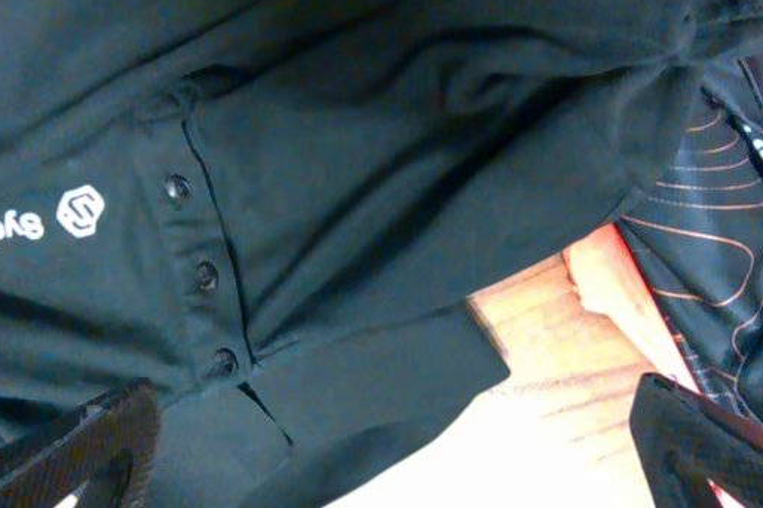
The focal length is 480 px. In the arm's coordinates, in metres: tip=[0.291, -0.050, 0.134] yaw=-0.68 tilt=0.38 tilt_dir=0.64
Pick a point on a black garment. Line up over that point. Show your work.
Black garment: pixel (284, 152)
Where the gripper would land: (364, 300)
Error right in the picture ≈ -0.038 m
Error up in the picture ≈ 0.069 m
Picture right, in the arm's axes = (cos(yaw), sin(yaw)) = (cos(-0.68), sin(-0.68)) = (0.778, -0.629)
Picture up, in the arm's axes = (-sin(yaw), cos(yaw)) = (0.629, 0.778)
Move = error right * picture right + error up * picture up = -0.038 * (0.778, -0.629) + 0.069 * (0.629, 0.778) = (0.014, 0.078) m
New position = tip + move = (0.291, -0.050) + (0.014, 0.078) = (0.305, 0.028) m
Length of the move = sqrt(0.014^2 + 0.078^2) = 0.079 m
Lined up before moving (within 0.02 m)? 0.079 >= 0.02, so no
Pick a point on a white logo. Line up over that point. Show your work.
White logo: pixel (83, 202)
Where the gripper would land: (364, 300)
Error right in the picture ≈ -0.131 m
Error up in the picture ≈ 0.044 m
Picture right, in the arm's axes = (cos(yaw), sin(yaw)) = (cos(-0.68), sin(-0.68)) = (0.778, -0.629)
Picture up, in the arm's axes = (-sin(yaw), cos(yaw)) = (0.629, 0.778)
Move = error right * picture right + error up * picture up = -0.131 * (0.778, -0.629) + 0.044 * (0.629, 0.778) = (-0.074, 0.117) m
New position = tip + move = (0.291, -0.050) + (-0.074, 0.117) = (0.217, 0.067) m
Length of the move = sqrt((-0.074)^2 + 0.117^2) = 0.138 m
Lined up before moving (within 0.02 m)? 0.138 >= 0.02, so no
